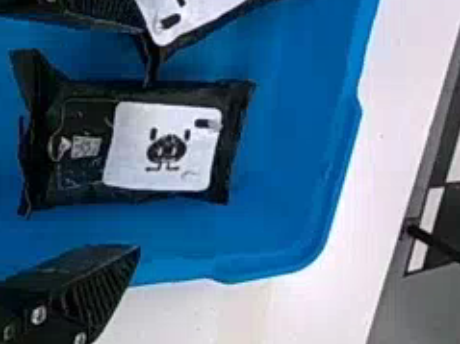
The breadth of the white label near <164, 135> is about 6.3 centimeters.
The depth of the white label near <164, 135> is 25.2 centimeters.
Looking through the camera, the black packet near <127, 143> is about 24.1 centimeters away.
